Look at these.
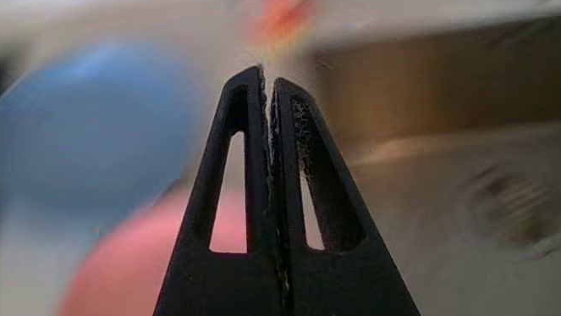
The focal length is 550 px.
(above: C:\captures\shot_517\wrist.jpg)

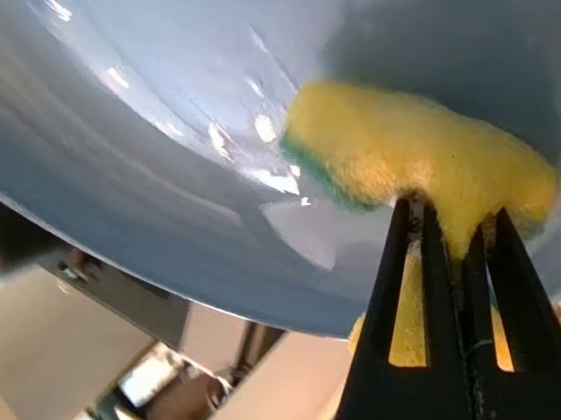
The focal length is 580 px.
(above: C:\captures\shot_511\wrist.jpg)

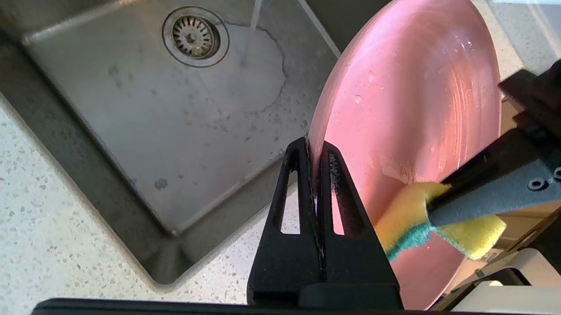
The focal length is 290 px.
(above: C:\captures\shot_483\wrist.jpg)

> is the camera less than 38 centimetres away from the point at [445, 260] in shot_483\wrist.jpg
Yes
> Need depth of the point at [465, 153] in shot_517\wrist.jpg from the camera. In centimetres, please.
72.2
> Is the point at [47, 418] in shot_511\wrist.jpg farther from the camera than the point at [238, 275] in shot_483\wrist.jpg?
Yes
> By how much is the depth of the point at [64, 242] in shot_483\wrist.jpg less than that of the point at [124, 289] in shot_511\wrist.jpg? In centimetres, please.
28.6
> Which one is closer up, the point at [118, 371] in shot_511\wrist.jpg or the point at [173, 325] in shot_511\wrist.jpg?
point at [173, 325] in shot_511\wrist.jpg
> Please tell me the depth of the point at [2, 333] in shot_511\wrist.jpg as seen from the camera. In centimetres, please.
174.2
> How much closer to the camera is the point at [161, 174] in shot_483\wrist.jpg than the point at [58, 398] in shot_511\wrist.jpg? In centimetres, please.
117.5
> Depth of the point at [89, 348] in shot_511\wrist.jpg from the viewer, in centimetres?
178.5
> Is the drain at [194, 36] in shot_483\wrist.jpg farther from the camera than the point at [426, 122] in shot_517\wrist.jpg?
No
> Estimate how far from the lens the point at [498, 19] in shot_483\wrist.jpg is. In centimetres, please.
47.1
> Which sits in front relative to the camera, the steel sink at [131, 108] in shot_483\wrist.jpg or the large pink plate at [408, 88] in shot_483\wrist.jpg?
large pink plate
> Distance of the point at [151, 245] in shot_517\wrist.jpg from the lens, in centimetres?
41.8
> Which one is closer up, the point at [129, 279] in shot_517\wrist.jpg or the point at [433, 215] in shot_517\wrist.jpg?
point at [129, 279] in shot_517\wrist.jpg
